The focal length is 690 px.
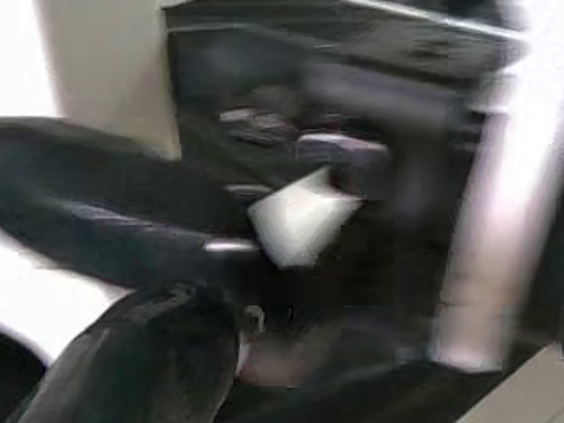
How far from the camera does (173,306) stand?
8.5cm

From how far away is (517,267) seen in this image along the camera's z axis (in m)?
0.104

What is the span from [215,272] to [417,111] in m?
0.041

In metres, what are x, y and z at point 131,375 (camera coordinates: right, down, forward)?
(-0.015, 0.017, 0.070)

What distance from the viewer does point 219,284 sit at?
0.103 metres

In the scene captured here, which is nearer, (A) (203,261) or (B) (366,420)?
(A) (203,261)

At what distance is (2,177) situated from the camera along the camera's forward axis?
10.8cm

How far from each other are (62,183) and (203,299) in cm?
3.1

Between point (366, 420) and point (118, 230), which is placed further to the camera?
point (366, 420)

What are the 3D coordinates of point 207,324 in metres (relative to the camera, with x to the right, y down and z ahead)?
(-0.009, 0.014, 0.087)

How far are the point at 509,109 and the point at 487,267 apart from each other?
0.024 m

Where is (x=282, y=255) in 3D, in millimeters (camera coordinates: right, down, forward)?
(0, 7, 109)

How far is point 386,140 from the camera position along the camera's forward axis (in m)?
0.117

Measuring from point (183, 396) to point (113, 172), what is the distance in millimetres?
42

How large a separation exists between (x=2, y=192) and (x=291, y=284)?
46 millimetres

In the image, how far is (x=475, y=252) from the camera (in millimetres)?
104

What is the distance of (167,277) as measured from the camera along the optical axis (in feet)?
0.340

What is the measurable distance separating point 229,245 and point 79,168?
0.026 meters

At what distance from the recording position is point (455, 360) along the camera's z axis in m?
0.109

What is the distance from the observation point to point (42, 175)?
0.107 m
